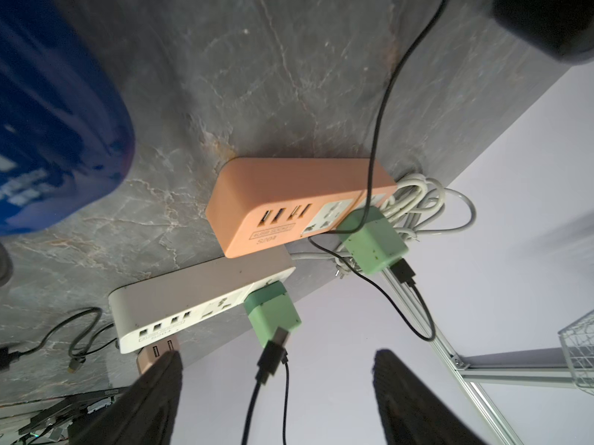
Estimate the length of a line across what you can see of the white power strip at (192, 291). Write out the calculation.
Actual span ~ 15.2 cm
Endpoints: (115, 324), (287, 251)
Span in the image = sqrt((287 - 115)**2 + (324 - 251)**2) = 187 px
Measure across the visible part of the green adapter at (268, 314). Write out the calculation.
Actual span ~ 4.4 cm
Endpoints: (251, 322), (292, 303)
Span in the image = sqrt((292 - 251)**2 + (322 - 303)**2) = 45 px
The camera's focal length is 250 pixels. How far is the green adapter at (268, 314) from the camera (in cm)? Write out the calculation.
Depth = focal length * actual span / span in the image = 250 * 4.4 / 45 = 24.4 cm
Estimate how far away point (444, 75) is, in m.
0.177
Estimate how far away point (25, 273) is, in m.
0.120
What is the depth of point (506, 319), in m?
0.568
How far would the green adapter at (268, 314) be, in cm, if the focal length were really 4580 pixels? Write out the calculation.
Depth = focal length * actual span / span in the image = 4580 * 4.4 / 45 = 447.8 cm
